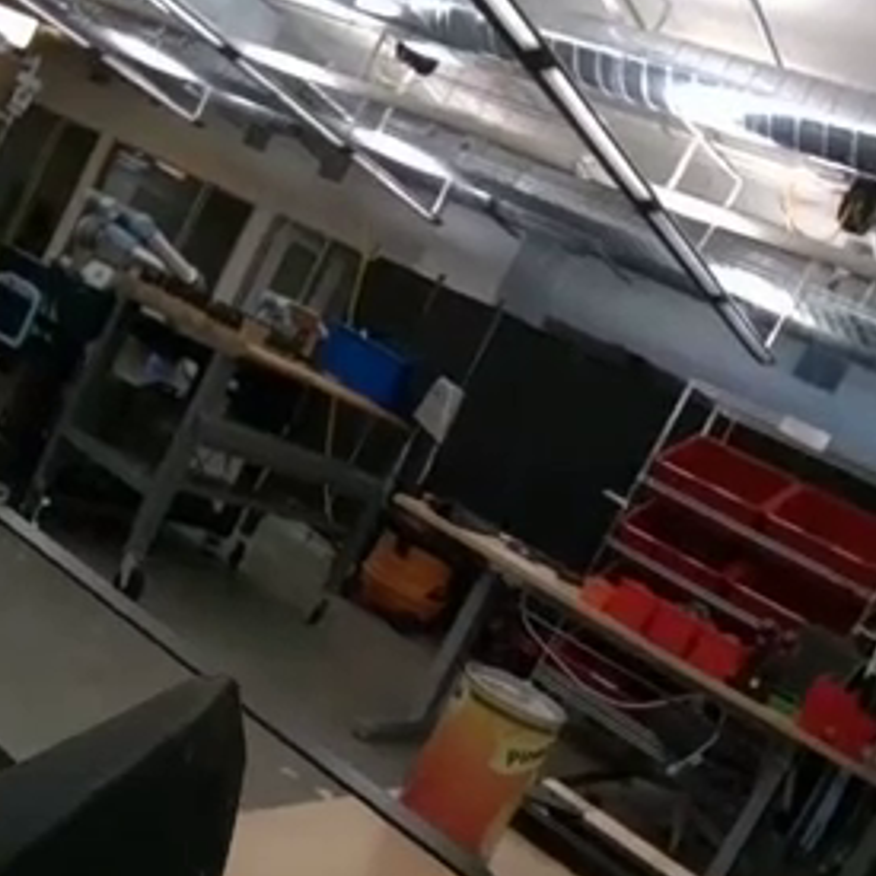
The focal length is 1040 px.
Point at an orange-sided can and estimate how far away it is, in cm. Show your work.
Pixel: (495, 737)
Endpoints: (434, 731), (530, 782)
Apparent size = sqrt((530 - 434)^2 + (782 - 731)^2) = 109 px
True size: about 6.3 cm
Depth = focal length * true size / apparent size = 1040 * 6.3 / 109 = 60.1 cm
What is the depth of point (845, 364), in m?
4.448
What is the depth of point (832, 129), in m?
3.302
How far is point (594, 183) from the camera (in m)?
4.536
